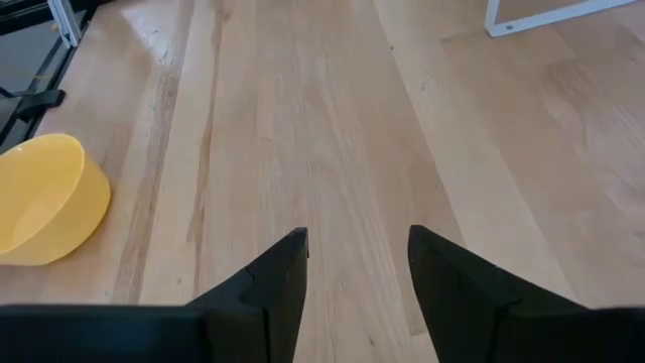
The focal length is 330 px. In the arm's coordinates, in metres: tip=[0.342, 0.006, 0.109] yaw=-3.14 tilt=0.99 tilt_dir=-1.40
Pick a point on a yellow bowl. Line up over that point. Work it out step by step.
Yellow bowl: pixel (45, 202)
Where the gripper would land: (387, 315)
Error right in the picture ≈ -0.311 m
Error up in the picture ≈ 0.112 m
Picture right, in the arm's axes = (cos(yaw), sin(yaw)) = (cos(-3.14), sin(-3.14)) = (-1.000, -0.002)
Picture up, in the arm's axes = (-sin(yaw), cos(yaw)) = (0.002, -1.000)
Move = error right × picture right + error up × picture up = -0.311 × (-1.000, -0.002) + 0.112 × (0.002, -1.000) = (0.311, -0.111) m
New position = tip + move = (0.342, 0.006) + (0.311, -0.111) = (0.653, -0.105) m
Length of the move = √(0.311² + (-0.111)²) = 0.330 m
Lined up before the move (within 0.02 m)? 0.330 ≥ 0.02, so no
